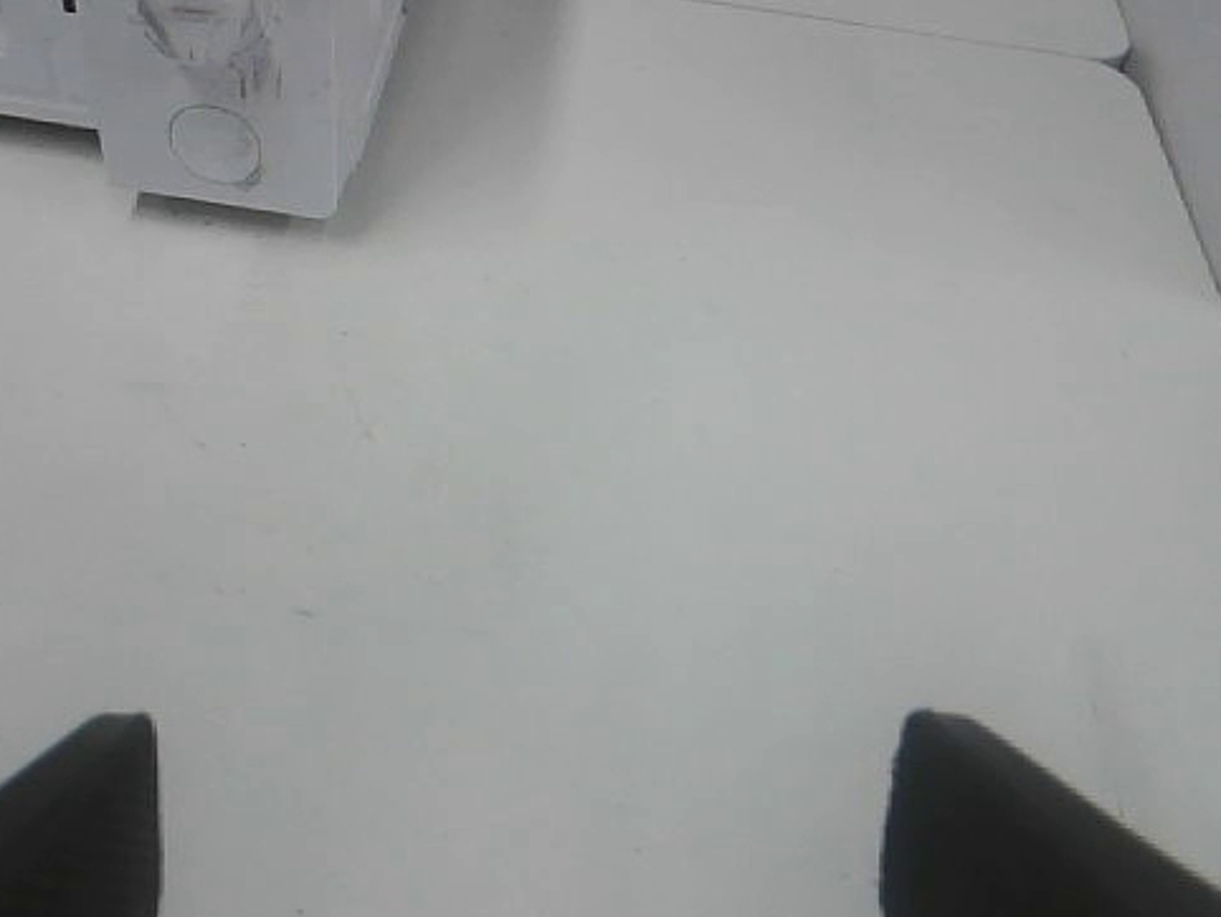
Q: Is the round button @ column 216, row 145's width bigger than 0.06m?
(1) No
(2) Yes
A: (1)
